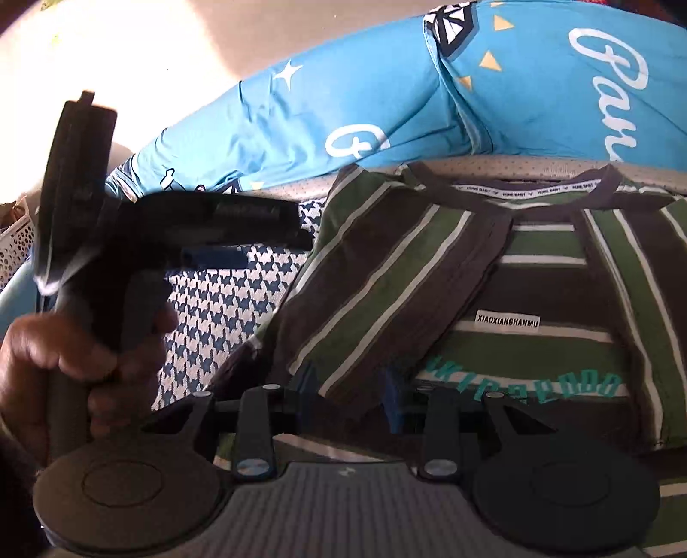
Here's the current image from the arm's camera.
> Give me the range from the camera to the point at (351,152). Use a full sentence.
In camera coordinates, the point at (351,152) has a depth of 33.9 centimetres.
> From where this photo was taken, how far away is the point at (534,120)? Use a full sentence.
In this image, the depth of the point at (534,120) is roughly 22.8 centimetres.
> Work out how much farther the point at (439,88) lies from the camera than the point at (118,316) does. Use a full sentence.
With the point at (118,316) set to zero depth, the point at (439,88) sits at 12.9 centimetres.
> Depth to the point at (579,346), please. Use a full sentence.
The point at (579,346) has a depth from the camera of 13.6 centimetres.
